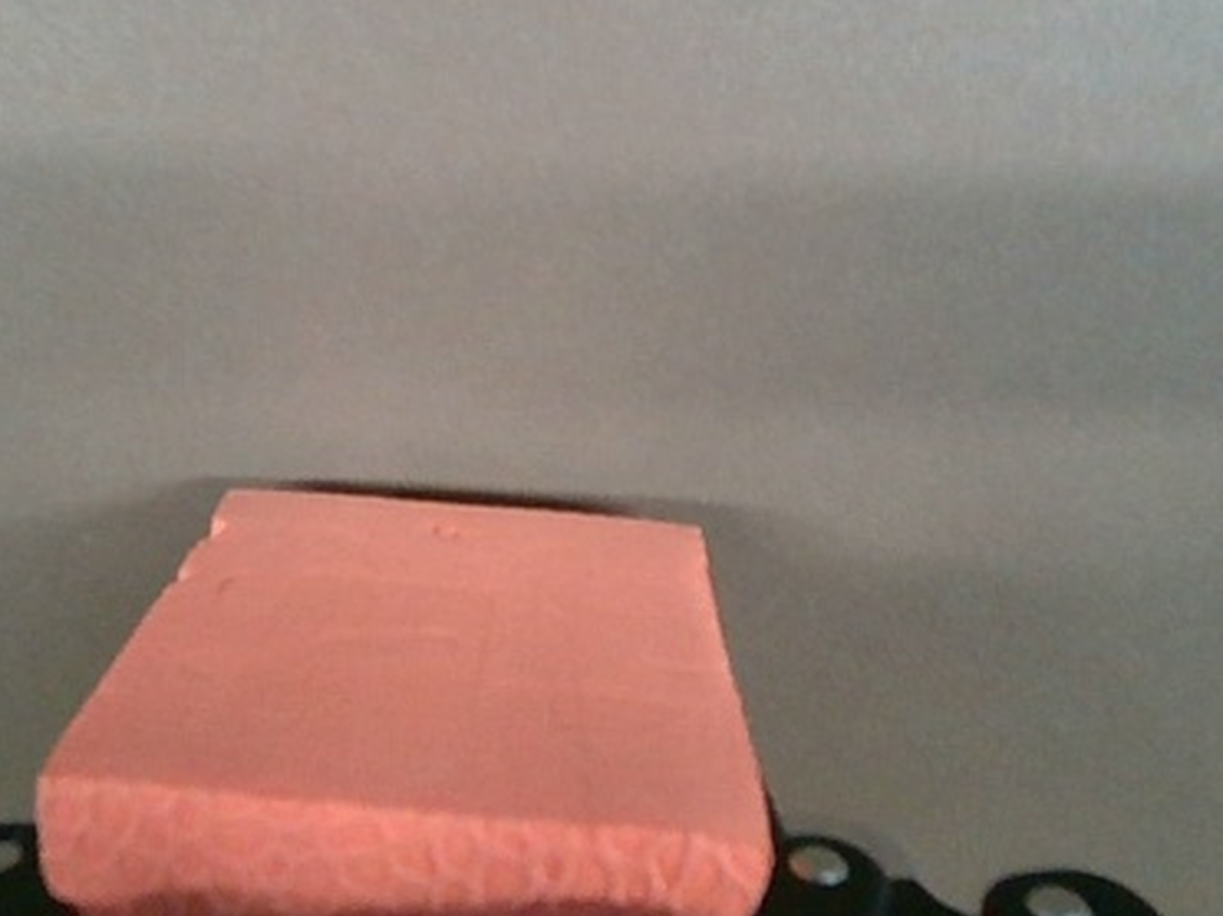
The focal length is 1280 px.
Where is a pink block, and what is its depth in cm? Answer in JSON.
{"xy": [403, 795], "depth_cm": 10.1}
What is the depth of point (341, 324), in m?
0.166
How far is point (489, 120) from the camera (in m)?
0.161
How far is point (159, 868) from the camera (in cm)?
10.2
